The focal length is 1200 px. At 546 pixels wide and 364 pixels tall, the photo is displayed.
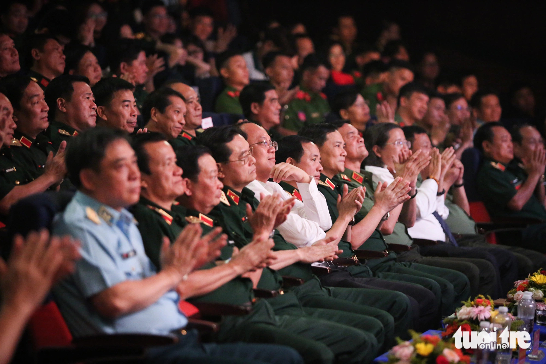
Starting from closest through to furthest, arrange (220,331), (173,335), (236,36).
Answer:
(173,335) < (220,331) < (236,36)

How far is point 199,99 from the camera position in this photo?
987 centimetres

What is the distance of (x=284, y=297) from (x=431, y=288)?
1.75m

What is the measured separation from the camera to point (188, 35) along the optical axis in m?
14.4

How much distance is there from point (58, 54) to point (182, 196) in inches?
148

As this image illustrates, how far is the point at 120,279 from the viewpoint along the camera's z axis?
153 inches

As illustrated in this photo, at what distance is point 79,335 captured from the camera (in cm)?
395

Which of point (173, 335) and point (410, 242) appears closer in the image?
point (173, 335)

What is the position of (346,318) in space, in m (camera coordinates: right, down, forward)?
(0.35, 0.64, 5.69)

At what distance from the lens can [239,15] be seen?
16781 millimetres

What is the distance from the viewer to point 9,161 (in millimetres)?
6344

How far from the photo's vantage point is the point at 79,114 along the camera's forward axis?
7.14 m

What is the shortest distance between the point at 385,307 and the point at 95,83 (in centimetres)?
303

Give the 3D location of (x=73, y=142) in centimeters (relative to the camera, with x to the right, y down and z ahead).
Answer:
(-69, -14, 417)

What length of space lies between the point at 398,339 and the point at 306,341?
489mm

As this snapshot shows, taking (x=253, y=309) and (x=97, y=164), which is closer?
(x=97, y=164)

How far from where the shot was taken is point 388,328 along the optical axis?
5.91 m

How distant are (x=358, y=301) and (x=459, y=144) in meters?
5.67

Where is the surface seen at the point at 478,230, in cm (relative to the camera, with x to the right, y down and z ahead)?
(167, 40, 974)

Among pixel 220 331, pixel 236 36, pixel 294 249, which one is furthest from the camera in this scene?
pixel 236 36

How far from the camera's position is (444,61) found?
17422 mm

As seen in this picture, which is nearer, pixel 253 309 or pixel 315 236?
pixel 253 309

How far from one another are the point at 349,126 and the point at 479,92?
6.02m
